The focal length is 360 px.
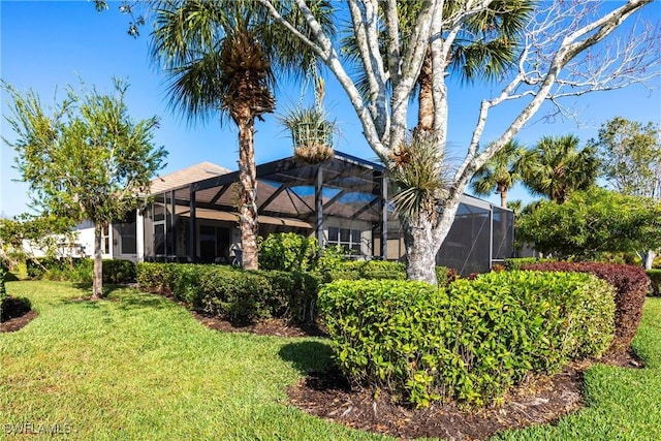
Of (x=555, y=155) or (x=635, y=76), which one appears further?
(x=555, y=155)

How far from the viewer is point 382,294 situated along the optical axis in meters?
3.15

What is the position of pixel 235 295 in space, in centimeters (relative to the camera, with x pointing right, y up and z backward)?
(-174, -139, -669)

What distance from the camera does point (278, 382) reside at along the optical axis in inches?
157

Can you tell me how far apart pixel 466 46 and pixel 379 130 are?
519cm

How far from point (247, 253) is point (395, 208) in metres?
4.90

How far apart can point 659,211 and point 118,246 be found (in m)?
20.9

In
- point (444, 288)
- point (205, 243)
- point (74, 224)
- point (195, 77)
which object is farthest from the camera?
point (205, 243)

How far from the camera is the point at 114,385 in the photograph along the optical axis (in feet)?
12.9

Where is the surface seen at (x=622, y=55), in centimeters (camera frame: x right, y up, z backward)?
(402, 228, -500)

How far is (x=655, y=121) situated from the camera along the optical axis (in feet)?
53.6

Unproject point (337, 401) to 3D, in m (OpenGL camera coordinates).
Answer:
(0.06, -1.75, -3.51)

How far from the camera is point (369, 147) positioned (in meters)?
4.58

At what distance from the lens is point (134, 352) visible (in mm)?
5066

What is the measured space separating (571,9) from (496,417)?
527 cm

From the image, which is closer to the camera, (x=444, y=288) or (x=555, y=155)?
(x=444, y=288)

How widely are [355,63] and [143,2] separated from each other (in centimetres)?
424

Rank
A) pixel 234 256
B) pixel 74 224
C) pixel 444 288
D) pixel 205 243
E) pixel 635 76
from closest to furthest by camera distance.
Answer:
pixel 444 288 < pixel 635 76 < pixel 74 224 < pixel 234 256 < pixel 205 243

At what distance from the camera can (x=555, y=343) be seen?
12.1 ft

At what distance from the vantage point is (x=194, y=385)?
391cm

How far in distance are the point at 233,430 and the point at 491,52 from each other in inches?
341

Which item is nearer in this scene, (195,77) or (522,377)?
(522,377)

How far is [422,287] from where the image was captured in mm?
3359
